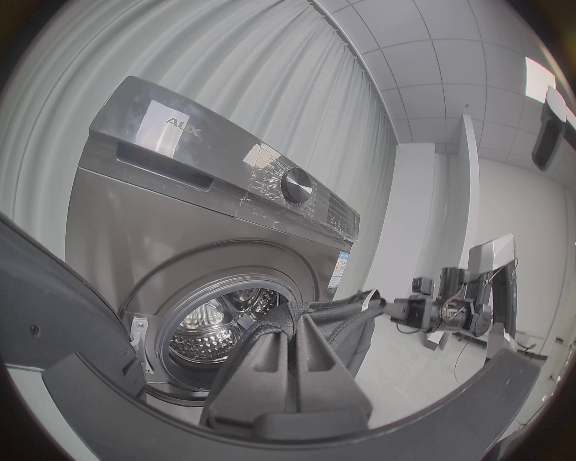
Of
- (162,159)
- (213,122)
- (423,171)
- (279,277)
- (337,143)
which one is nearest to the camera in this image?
(162,159)

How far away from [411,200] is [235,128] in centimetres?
282.2

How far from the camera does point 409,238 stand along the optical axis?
6.557ft

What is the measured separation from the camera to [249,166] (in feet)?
0.674

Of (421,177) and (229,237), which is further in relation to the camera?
(421,177)

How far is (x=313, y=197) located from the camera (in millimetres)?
303

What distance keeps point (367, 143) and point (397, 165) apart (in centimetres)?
134.3

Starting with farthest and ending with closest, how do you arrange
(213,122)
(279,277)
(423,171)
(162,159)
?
(423,171), (279,277), (213,122), (162,159)

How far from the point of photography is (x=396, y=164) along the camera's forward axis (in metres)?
2.347

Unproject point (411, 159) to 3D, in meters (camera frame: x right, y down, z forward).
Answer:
(2.206, -1.258, 2.189)

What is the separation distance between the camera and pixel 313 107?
36.43 inches

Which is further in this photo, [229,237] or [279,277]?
[279,277]

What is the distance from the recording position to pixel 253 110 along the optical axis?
0.684m

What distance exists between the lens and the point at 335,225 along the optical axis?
361mm

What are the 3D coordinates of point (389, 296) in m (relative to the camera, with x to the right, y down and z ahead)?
(1.531, 1.009, 1.990)

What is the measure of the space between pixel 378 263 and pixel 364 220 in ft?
3.058

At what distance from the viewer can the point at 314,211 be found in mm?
306

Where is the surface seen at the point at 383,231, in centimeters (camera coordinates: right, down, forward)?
(153.7, 3.5, 227.7)

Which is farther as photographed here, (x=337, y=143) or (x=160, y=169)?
(x=337, y=143)

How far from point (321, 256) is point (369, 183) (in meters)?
1.699

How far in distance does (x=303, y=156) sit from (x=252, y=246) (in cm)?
87.9

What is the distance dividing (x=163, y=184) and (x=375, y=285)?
2679mm

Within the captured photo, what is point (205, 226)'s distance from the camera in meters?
0.190
